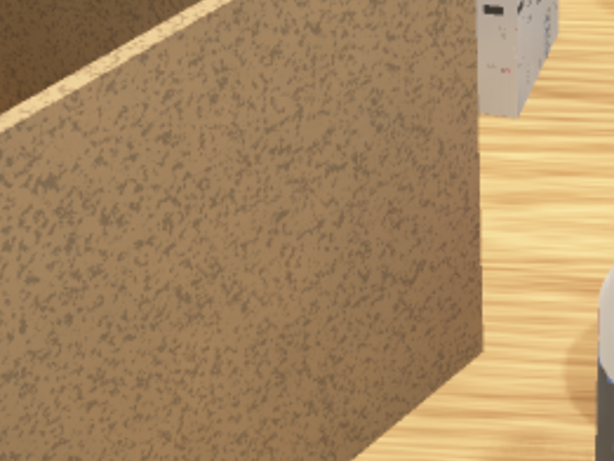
What depth does the camera see pixel column 476, row 238 at?
[A] 269 millimetres
[B] 1290 millimetres
[C] 589 millimetres
C
Need depth of pixel column 518, row 95 from the camera.
[A] 719 millimetres
[B] 1451 millimetres
A
which one closer to camera, pixel column 375, row 116 or pixel column 22, row 83?
[A] pixel column 375, row 116
[B] pixel column 22, row 83
A
Okay, pixel column 48, row 245 versus pixel column 137, row 12: which one's closer to the camera?
[A] pixel column 137, row 12
[B] pixel column 48, row 245
B
Estimate, in the real 3D scene, the distance from pixel column 48, row 245 to pixel column 518, row 95.
[A] 186 millimetres
[B] 507 millimetres
[C] 307 millimetres
[D] 113 millimetres
C
Range to pixel column 210, row 168?
[A] 482 millimetres
[B] 870 millimetres
A
